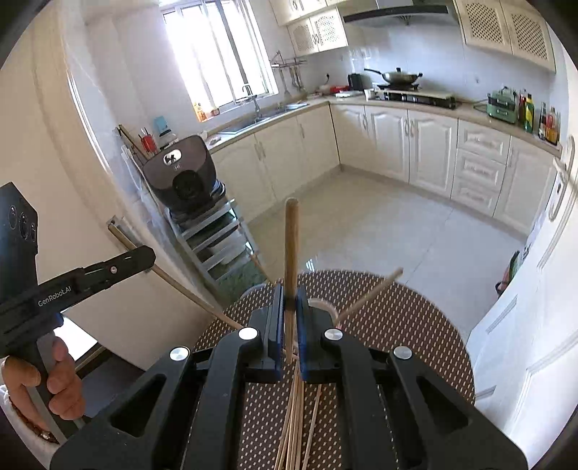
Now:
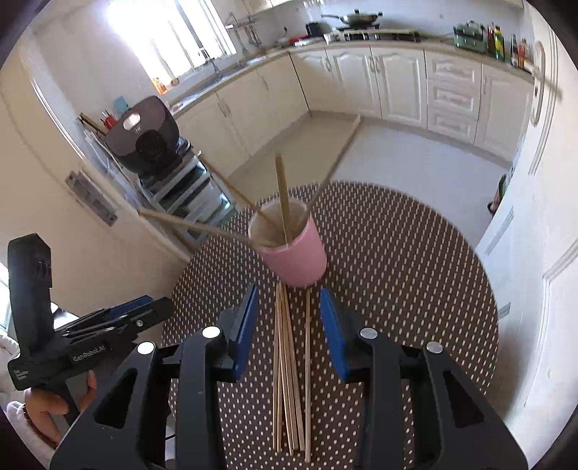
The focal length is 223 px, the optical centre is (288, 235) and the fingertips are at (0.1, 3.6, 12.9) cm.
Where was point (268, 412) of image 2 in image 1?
[272, 458]
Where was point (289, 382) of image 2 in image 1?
[294, 439]
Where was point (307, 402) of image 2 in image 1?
[306, 455]
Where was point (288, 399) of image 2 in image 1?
[290, 452]
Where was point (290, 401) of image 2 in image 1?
[293, 453]
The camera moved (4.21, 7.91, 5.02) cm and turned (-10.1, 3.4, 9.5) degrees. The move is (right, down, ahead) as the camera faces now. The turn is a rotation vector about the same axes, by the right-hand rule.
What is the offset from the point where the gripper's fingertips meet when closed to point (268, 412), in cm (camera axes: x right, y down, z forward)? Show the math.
Same point in image 1: (272, 458)
Lens distortion: too large to triangulate
Depth by eye ≈ 23.1 cm
Right of the camera ≈ -2.7 cm
Down from the camera ≈ 24.0 cm
Offset = (right, down, depth) - fingertips = (-2.7, 24.0, 23.1) - (0.1, 3.6, 12.9) = (-2.8, 20.4, 10.2) cm
Is that point where the fingertips would close? no
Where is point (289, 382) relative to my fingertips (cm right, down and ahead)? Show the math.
Same point in image 1: (294, 439)
Lens distortion: too large to triangulate
Depth by eye ≈ 24.5 cm
Right of the camera ≈ 0.1 cm
Down from the camera ≈ 19.1 cm
Offset = (right, down, depth) - fingertips = (0.1, 19.1, 24.5) - (0.1, 3.6, 12.9) = (0.0, 15.5, 11.6) cm
Is that point where the fingertips would close? no
